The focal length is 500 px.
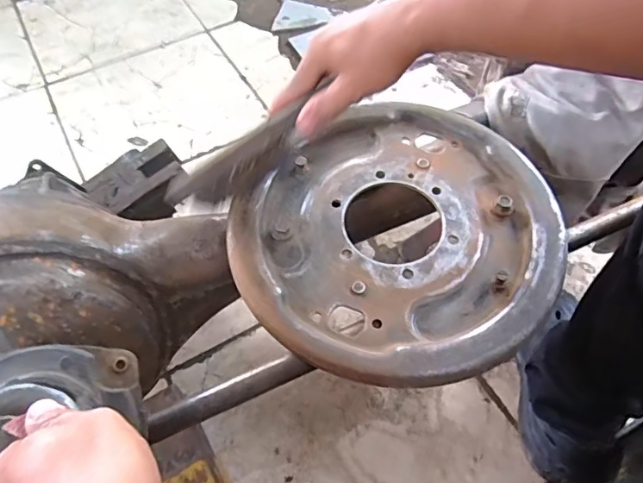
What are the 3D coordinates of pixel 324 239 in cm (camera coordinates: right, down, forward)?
(0.3, -0.2, 46.3)

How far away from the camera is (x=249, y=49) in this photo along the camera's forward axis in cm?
117.5

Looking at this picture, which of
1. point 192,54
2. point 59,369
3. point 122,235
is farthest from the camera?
point 192,54

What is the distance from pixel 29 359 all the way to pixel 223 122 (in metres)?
0.779

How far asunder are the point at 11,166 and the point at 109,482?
963mm

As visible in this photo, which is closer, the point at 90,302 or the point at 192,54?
the point at 90,302

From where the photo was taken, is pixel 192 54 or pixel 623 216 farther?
pixel 192 54

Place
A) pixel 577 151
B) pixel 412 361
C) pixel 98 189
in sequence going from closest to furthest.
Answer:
1. pixel 412 361
2. pixel 577 151
3. pixel 98 189

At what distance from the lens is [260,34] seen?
120.4cm

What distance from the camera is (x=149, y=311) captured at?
46.4cm

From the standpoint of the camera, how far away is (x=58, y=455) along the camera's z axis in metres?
0.199

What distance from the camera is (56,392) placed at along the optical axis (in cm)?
33.1

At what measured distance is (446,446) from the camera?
68.6 cm

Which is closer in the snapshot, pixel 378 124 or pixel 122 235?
pixel 122 235

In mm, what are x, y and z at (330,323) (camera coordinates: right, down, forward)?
(8, 68, 423)

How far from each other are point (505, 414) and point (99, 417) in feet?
2.047

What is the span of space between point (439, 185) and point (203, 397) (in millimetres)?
290

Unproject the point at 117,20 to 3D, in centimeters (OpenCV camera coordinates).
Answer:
(-49.5, -53.7, 122.6)

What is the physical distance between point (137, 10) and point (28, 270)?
107.0cm

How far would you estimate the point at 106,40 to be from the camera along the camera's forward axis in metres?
1.184

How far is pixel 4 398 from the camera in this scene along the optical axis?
1.060 feet

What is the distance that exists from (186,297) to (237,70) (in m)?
0.789

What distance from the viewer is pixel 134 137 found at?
1.019 metres
